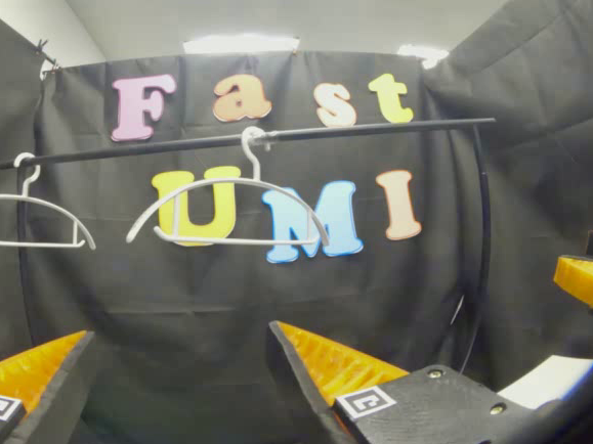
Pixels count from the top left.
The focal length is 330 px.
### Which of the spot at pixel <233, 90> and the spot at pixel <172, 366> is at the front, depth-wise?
The spot at pixel <172, 366>

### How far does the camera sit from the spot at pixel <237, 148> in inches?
Approx. 42.6 inches

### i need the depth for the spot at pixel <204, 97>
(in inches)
Approx. 42.9 inches

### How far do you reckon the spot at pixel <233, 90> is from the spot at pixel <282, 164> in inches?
Approx. 14.8 inches

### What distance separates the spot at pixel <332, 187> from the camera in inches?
Approx. 43.5 inches

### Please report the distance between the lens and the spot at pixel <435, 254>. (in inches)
Approx. 42.6 inches

